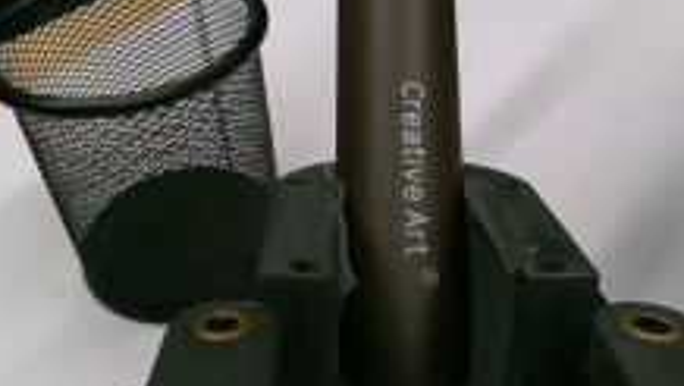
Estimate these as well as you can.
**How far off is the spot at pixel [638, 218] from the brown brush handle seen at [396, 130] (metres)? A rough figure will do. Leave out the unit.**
0.22

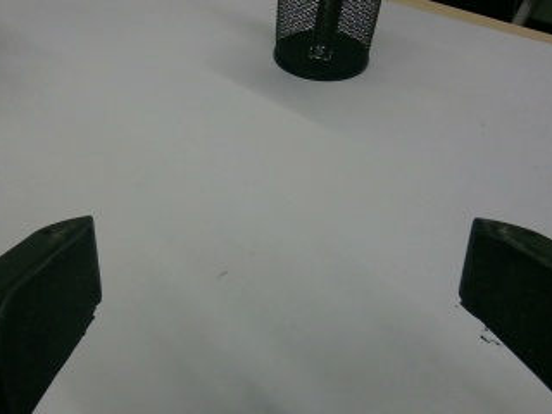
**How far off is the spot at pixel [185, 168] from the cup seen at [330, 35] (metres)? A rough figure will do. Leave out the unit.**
0.15

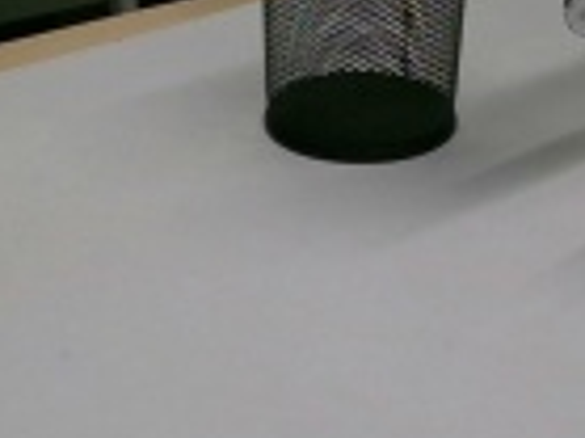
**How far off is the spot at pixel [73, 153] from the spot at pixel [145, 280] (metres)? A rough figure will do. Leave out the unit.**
0.11

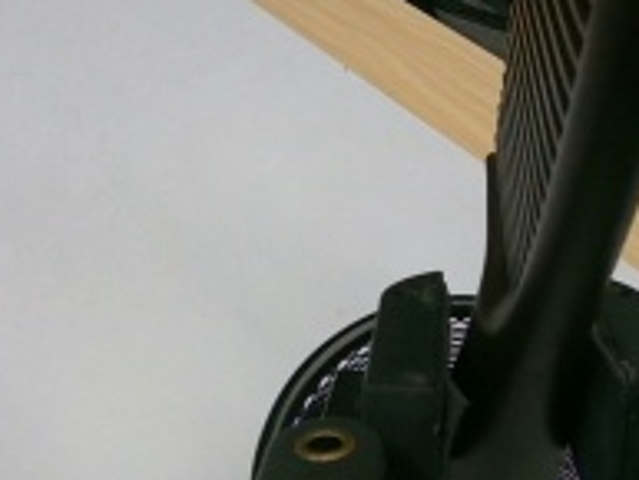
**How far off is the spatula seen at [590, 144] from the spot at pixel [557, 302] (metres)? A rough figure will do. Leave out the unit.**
0.02

